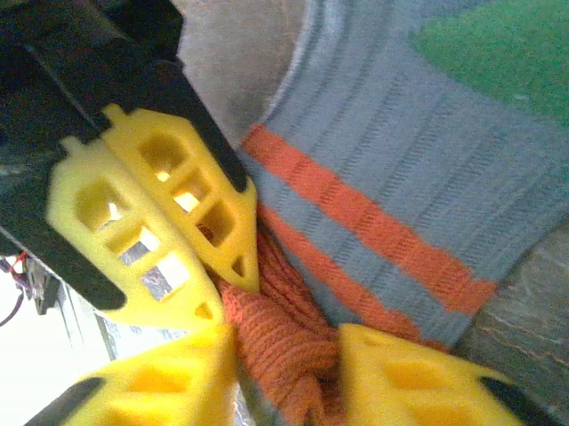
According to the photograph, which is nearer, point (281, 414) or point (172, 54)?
point (281, 414)

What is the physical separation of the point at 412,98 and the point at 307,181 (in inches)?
1.49

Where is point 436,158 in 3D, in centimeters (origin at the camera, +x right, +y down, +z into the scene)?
(3.8, -1.3, 8.8)

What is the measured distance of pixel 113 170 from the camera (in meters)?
0.081

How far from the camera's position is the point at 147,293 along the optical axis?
0.287 ft

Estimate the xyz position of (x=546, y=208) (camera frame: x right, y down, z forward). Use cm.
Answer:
(5.5, 0.0, 7.3)

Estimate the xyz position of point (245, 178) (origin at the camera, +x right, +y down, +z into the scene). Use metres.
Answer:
(-0.013, -0.009, 0.105)

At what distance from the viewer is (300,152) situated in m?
0.114

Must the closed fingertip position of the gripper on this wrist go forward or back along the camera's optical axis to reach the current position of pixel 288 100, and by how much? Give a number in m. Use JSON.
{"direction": "forward", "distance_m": 0.030}

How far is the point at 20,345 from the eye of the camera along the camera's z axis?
444 millimetres

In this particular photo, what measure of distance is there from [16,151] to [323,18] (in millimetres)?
94

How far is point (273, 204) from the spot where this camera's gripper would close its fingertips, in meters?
0.042

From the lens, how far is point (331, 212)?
102mm

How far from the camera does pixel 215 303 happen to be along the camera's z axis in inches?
3.81

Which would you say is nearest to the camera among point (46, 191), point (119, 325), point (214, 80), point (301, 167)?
point (46, 191)

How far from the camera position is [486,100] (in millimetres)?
80

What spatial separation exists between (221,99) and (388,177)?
88mm

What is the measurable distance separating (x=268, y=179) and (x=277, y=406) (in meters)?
0.067

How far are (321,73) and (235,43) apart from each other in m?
0.052

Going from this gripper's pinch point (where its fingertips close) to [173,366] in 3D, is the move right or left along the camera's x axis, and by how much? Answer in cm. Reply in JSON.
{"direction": "left", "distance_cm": 2.4}

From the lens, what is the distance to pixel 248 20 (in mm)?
138

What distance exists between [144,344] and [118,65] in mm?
175

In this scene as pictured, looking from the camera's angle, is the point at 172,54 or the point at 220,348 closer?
the point at 220,348

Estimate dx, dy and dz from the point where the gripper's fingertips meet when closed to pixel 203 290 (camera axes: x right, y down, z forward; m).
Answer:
(-0.024, -0.013, 0.001)

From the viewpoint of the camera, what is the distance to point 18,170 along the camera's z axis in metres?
0.071

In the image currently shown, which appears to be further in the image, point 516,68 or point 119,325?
point 119,325

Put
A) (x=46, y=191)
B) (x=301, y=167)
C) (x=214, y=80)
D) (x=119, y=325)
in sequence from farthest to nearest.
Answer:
(x=119, y=325)
(x=214, y=80)
(x=301, y=167)
(x=46, y=191)
